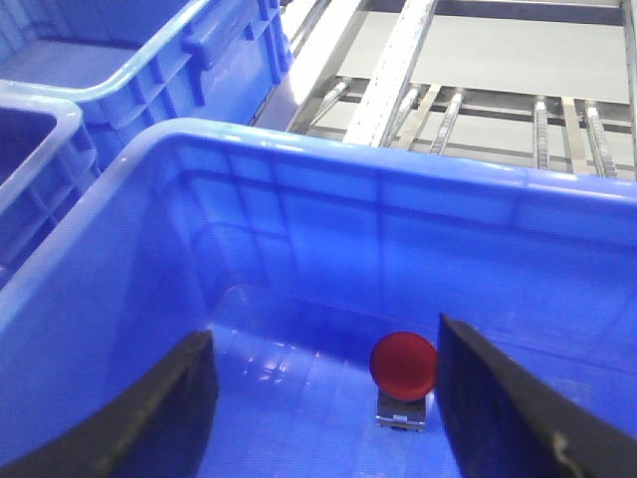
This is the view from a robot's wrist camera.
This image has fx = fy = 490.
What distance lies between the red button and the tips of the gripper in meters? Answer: around 0.170 metres
